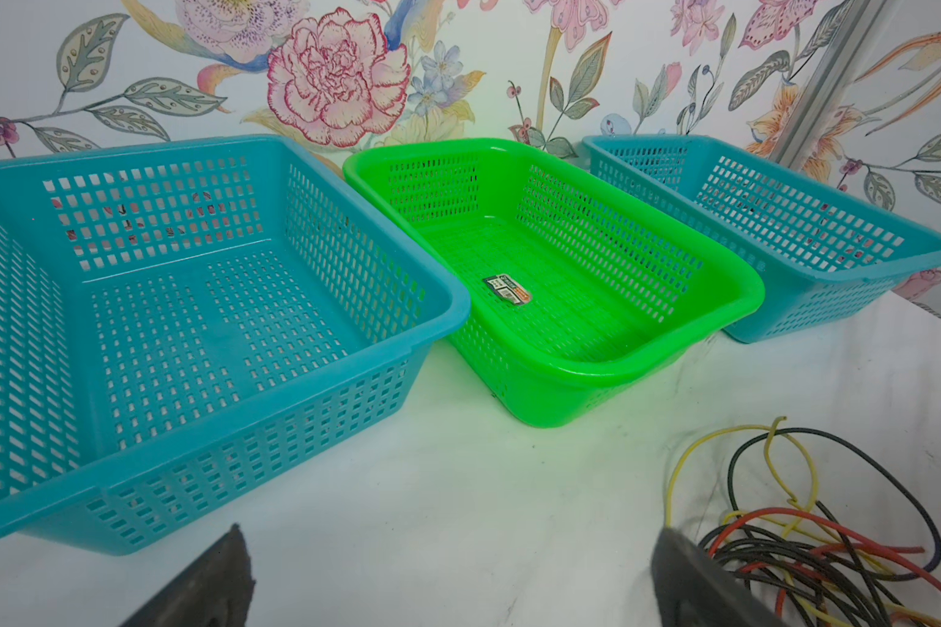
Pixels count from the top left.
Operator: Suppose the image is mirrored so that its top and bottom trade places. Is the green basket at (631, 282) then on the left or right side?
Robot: right
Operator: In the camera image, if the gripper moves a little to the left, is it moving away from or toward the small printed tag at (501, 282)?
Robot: away from
